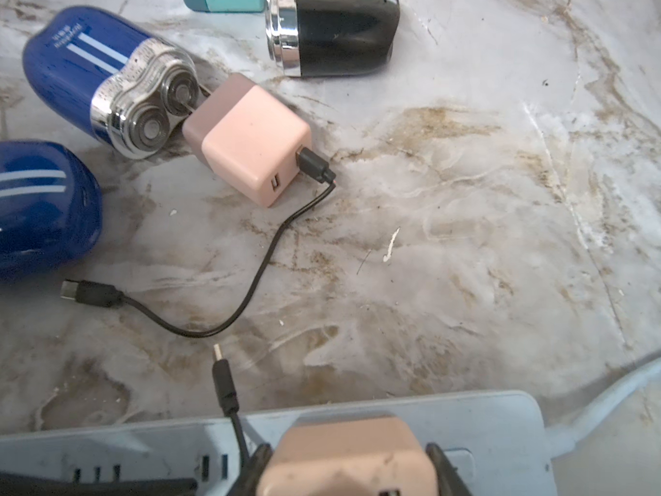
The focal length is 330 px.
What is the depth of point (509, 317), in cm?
15.8
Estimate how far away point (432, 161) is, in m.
0.178
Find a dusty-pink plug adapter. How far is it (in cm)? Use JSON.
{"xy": [247, 137], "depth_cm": 14.6}
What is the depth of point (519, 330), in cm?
15.7
